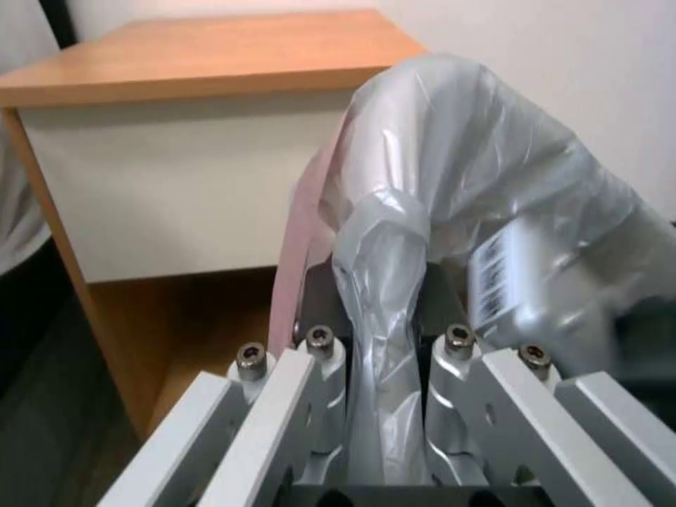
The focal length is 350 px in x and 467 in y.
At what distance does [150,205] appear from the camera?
13.66 inches

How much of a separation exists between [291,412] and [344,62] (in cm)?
27.5

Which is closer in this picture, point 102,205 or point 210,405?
point 210,405

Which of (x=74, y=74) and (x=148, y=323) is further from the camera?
(x=148, y=323)

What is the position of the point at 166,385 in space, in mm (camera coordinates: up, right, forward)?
(-161, -282, 556)

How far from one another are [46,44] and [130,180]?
304 millimetres

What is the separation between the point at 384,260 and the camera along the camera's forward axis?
10.3 cm

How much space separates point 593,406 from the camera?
0.07 m

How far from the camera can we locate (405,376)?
3.81 inches

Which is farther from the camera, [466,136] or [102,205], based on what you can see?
[102,205]

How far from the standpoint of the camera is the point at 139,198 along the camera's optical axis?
0.34m

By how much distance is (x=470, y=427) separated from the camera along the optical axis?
0.09 m

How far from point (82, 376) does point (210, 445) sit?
64.7 cm

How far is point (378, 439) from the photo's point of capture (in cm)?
9.4

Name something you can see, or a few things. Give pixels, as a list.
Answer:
- pinkish rim band (303, 233)

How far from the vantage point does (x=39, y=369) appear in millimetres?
473

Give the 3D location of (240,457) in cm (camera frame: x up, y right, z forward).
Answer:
(-2.9, -1.9, 6.4)

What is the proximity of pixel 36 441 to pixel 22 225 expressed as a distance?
9.37 inches
